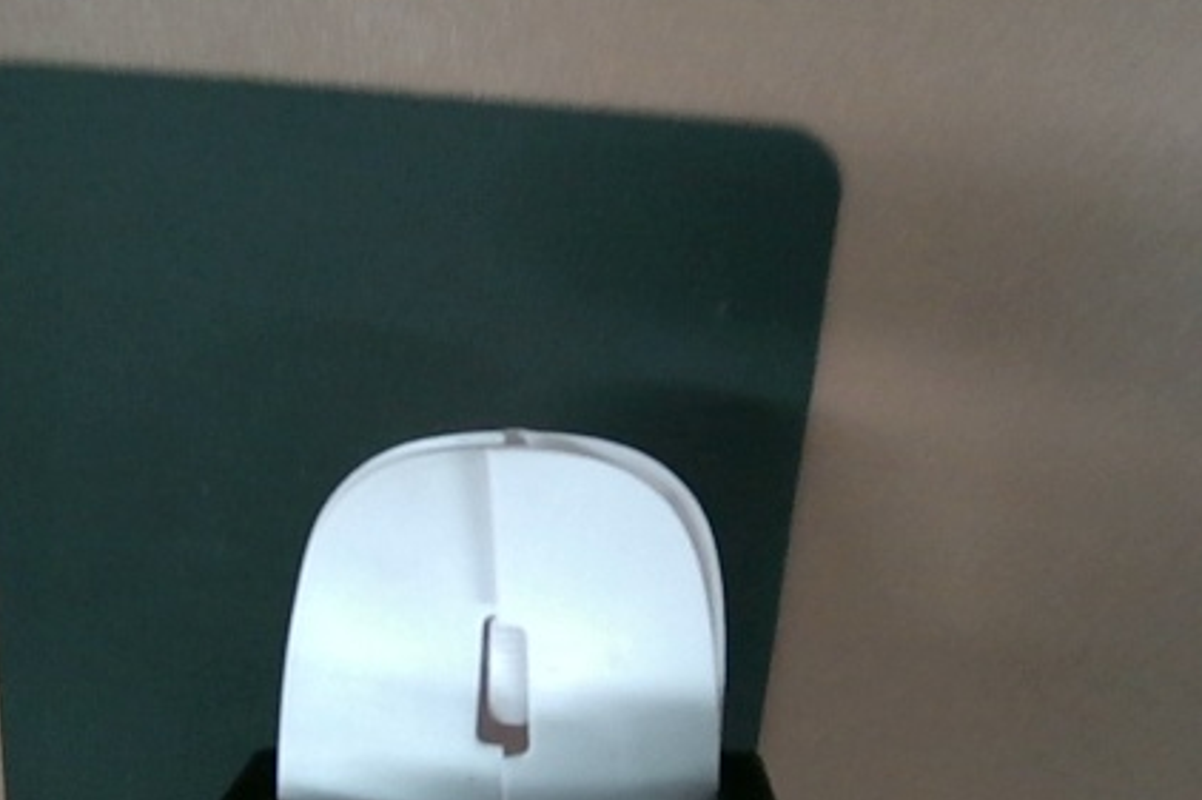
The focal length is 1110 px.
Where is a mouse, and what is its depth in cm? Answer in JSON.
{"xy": [502, 684], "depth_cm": 13.4}
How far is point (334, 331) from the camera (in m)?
0.21
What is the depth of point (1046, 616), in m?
0.21
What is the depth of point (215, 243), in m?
0.20
